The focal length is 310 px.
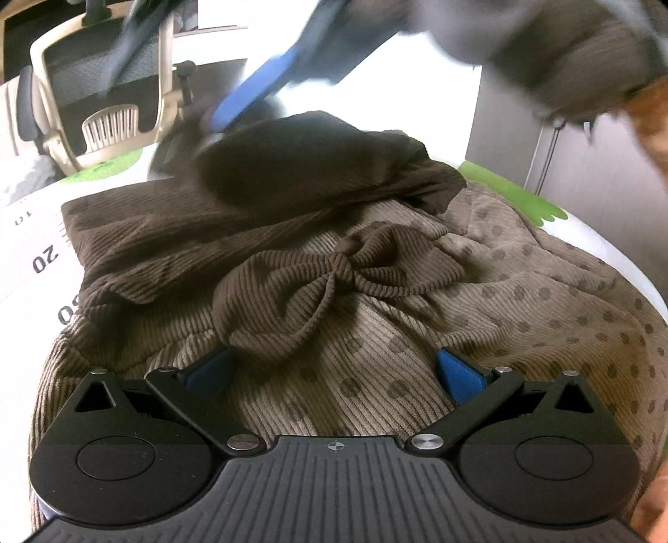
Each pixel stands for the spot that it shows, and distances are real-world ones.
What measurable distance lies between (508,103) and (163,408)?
0.87 metres

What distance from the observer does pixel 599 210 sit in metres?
0.78

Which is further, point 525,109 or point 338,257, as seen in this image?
point 525,109

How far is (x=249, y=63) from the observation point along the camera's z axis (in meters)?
1.20

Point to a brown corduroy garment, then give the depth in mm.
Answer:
(376, 334), 139 mm

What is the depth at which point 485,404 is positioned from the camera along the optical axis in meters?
0.07

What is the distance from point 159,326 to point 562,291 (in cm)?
23.4

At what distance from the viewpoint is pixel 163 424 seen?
0.06 m

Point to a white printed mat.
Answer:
(38, 234)

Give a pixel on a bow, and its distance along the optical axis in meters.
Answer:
(334,276), 0.157 meters

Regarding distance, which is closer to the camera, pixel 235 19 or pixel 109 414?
pixel 109 414

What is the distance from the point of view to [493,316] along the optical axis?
0.16 metres

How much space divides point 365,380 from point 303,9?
1.17 metres

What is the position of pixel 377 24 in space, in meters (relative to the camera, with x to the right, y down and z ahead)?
(0.021, -0.127, 0.120)

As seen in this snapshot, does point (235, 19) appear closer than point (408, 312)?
No

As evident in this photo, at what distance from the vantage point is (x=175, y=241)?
161mm

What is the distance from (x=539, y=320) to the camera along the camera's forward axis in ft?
0.51

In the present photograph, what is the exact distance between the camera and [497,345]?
146mm

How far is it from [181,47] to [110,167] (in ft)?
3.69

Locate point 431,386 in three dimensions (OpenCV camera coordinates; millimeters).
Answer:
(38, 44, 117)

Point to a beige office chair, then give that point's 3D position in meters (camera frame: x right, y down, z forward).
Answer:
(105, 92), at (-0.704, -0.560, 0.638)
